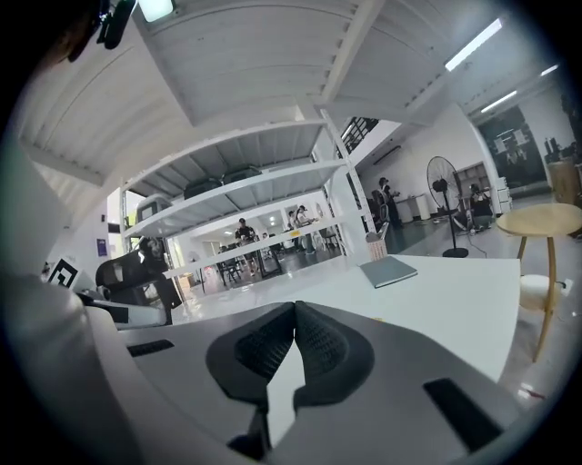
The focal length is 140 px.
[request] What is the direct line distance between point (215, 258) and point (189, 216)? (in cm) Number only.
[reply] 58.4
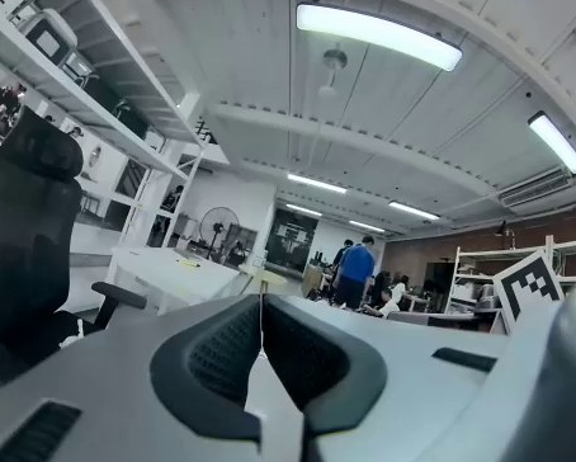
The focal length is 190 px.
[request] What is the direct line distance between point (140, 215) and point (315, 86)? (in cm) Number only.
[reply] 265.2
